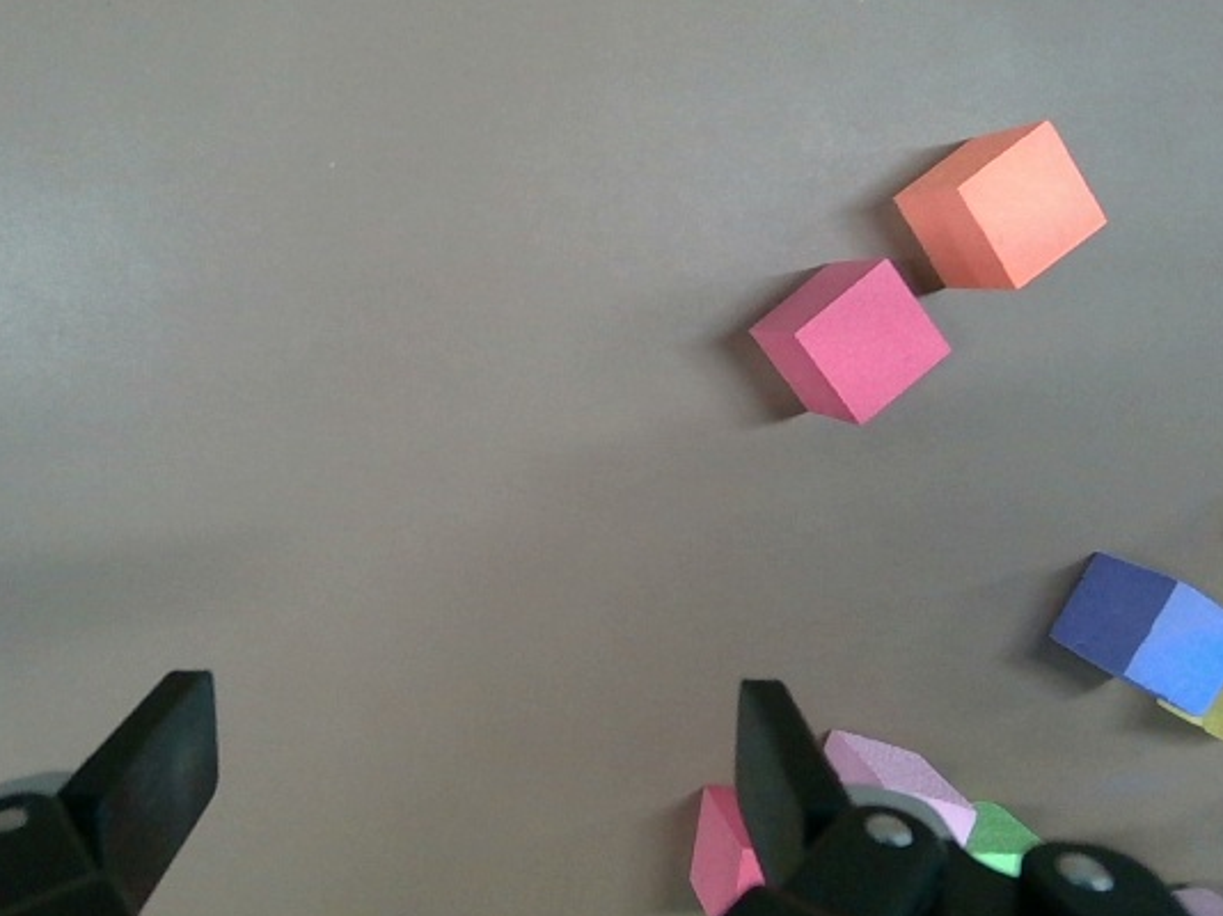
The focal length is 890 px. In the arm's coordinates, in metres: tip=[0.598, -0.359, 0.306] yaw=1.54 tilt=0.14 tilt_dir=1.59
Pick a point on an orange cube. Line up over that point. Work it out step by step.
Orange cube: pixel (1001, 207)
Going straight down, the gripper lands at: (434, 458)
Error right in the picture ~ 0.281 m
Error up in the picture ~ 0.125 m
Picture right, in the arm's axes = (cos(yaw), sin(yaw)) = (cos(1.54), sin(1.54)) = (0.031, 1.000)
Picture up, in the arm's axes = (-sin(yaw), cos(yaw)) = (-1.000, 0.031)
Move = error right * picture right + error up * picture up = 0.281 * (0.031, 1.000) + 0.125 * (-1.000, 0.031) = (-0.116, 0.285) m
New position = tip + move = (0.598, -0.359) + (-0.116, 0.285) = (0.482, -0.074) m
Distance to move = sqrt((-0.116)**2 + 0.285**2) = 0.308 m
Lined up before the move (within 0.02 m)? 0.308 >= 0.02, so no
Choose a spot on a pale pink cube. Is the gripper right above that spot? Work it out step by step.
Pale pink cube: pixel (850, 342)
Going straight down, the gripper lands at: (434, 458)
Error right in the picture ~ 0.203 m
Error up in the picture ~ 0.059 m
Picture right, in the arm's axes = (cos(yaw), sin(yaw)) = (cos(1.54), sin(1.54)) = (0.031, 1.000)
Picture up, in the arm's axes = (-sin(yaw), cos(yaw)) = (-1.000, 0.031)
Move = error right * picture right + error up * picture up = 0.203 * (0.031, 1.000) + 0.059 * (-1.000, 0.031) = (-0.053, 0.205) m
New position = tip + move = (0.598, -0.359) + (-0.053, 0.205) = (0.545, -0.154) m
Distance to move = sqrt((-0.053)**2 + 0.205**2) = 0.212 m
Lined up (within 0.02 m)? 0.212 >= 0.02, so no
